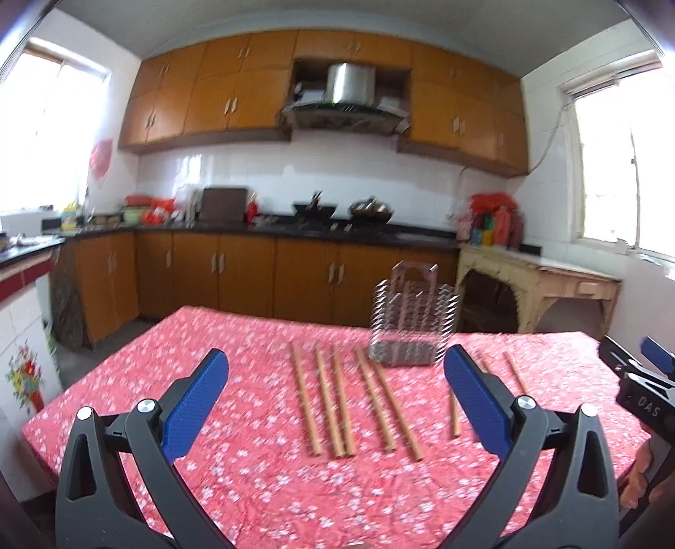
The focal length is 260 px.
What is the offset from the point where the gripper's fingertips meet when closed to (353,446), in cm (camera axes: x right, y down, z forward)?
(1.8, 14.9, 10.5)

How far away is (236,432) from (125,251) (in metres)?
1.827

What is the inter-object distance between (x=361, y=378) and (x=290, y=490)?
22.5 centimetres

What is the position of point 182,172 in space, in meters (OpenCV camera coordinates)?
(-1.394, -0.923, 1.919)

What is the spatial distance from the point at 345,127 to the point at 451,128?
2.615ft

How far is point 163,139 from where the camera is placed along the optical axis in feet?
5.061

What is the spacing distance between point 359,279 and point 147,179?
7.269 feet

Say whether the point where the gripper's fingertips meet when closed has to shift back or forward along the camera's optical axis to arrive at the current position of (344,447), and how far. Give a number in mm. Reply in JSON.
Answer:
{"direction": "forward", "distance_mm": 107}

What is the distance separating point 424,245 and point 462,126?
100.2 cm

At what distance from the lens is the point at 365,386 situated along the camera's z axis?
357mm

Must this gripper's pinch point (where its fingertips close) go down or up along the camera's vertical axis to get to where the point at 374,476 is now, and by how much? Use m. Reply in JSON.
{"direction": "down", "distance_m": 0.164}

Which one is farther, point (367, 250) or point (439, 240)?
point (439, 240)

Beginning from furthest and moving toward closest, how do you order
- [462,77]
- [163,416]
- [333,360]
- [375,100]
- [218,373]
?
1. [375,100]
2. [462,77]
3. [333,360]
4. [218,373]
5. [163,416]

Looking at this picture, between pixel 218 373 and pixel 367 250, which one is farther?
pixel 367 250

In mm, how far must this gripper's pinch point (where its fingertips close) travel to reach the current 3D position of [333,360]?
315

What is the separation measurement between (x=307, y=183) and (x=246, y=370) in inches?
71.98

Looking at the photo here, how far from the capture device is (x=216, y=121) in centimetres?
150.9

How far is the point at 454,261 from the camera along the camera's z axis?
1543 millimetres

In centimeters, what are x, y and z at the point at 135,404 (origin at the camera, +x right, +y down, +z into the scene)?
(-25.5, 16.4, 22.3)

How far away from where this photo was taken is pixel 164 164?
74.69 inches

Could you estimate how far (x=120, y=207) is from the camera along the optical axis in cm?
175.2

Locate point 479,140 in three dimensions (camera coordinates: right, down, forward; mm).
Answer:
(1077, -1011, 1562)

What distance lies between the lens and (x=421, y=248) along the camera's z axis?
1.527 metres

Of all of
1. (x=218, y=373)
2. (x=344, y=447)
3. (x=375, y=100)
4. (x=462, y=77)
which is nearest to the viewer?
(x=218, y=373)

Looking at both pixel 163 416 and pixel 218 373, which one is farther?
pixel 218 373

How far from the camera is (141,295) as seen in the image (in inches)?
61.65

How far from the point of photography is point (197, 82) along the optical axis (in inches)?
55.84
